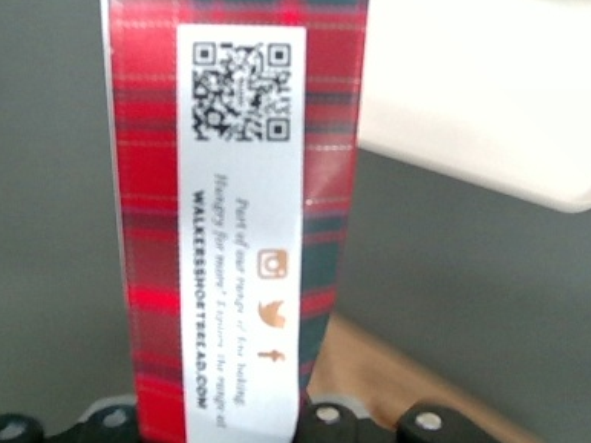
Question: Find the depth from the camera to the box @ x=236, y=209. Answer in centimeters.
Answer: 9.7cm

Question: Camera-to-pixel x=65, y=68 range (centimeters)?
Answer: 43.9cm

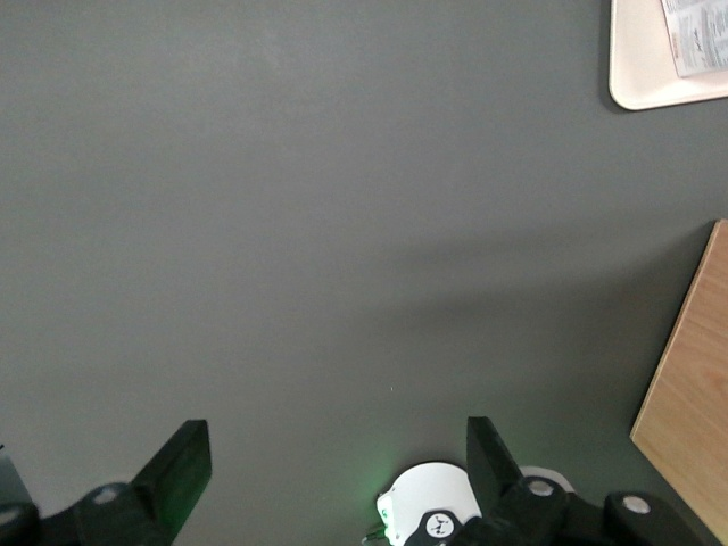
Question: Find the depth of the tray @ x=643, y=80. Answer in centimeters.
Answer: 52.9cm

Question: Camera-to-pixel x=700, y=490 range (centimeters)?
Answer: 56.0cm

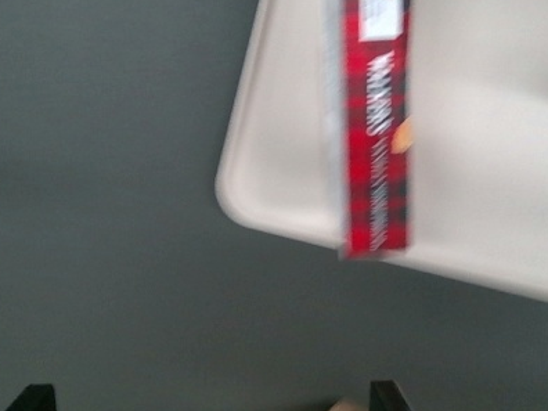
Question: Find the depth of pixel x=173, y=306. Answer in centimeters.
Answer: 46.2cm

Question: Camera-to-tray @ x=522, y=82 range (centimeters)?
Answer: 39.7cm

